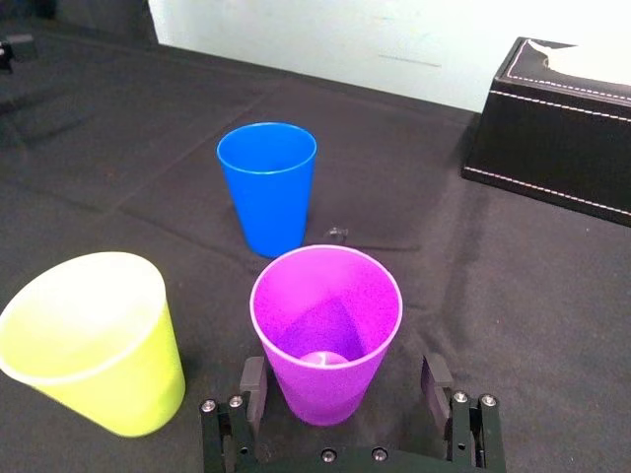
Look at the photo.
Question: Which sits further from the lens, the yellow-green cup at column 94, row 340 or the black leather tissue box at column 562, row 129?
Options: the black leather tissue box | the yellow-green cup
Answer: the black leather tissue box

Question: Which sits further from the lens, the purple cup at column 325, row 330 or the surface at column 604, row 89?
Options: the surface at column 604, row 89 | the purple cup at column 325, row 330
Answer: the surface at column 604, row 89

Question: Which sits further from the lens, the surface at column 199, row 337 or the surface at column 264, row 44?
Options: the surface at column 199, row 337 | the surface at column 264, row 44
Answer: the surface at column 264, row 44

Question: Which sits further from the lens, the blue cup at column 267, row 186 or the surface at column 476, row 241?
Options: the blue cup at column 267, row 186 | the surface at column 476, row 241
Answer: the surface at column 476, row 241

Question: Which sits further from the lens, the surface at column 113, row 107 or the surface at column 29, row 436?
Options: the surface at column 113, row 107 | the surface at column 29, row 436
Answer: the surface at column 113, row 107

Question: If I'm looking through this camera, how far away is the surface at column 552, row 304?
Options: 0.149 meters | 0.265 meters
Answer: 0.265 meters

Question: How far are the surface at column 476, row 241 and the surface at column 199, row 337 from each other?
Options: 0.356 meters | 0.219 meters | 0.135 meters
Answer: 0.219 meters

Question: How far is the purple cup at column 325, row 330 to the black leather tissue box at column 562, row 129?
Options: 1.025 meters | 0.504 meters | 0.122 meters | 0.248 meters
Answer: 0.248 meters

